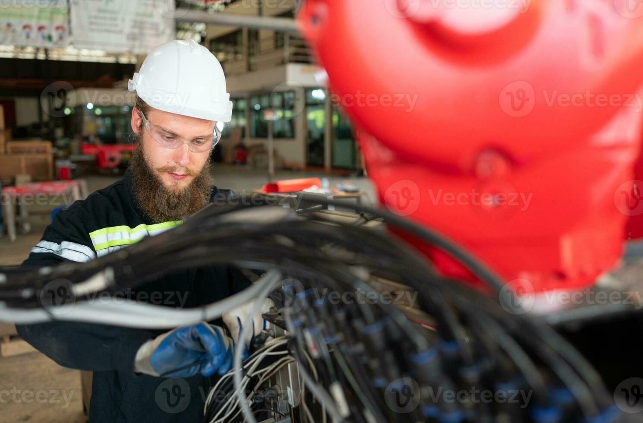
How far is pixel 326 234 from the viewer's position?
1.65 ft

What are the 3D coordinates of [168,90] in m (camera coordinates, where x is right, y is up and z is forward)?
(-0.42, 0.33, 1.32)

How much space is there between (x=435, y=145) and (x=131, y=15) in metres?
4.97

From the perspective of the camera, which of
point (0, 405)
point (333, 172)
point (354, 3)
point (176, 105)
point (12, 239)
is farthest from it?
point (333, 172)

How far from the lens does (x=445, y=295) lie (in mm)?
460

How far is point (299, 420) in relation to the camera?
103cm

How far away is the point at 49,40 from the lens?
4.94 metres

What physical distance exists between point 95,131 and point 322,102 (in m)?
6.36

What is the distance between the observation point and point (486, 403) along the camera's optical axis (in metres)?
0.45

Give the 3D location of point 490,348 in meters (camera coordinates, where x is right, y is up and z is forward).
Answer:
(0.15, -0.12, 0.42)

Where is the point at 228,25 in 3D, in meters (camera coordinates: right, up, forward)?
(-0.66, 1.32, 3.40)

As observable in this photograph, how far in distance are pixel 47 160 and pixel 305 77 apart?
685cm

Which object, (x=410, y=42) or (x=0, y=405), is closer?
(x=410, y=42)

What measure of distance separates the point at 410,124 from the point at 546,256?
232mm

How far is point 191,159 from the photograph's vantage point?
148 cm

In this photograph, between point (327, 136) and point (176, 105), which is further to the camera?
point (327, 136)

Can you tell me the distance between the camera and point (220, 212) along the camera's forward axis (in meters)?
0.57

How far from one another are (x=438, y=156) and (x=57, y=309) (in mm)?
478

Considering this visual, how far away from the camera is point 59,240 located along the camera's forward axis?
4.12 ft

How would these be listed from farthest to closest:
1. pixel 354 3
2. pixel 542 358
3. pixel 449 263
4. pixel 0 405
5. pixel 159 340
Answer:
pixel 0 405 > pixel 159 340 > pixel 449 263 > pixel 354 3 > pixel 542 358

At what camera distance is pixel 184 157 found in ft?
4.77

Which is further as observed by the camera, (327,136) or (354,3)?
(327,136)

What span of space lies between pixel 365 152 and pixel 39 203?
381 inches
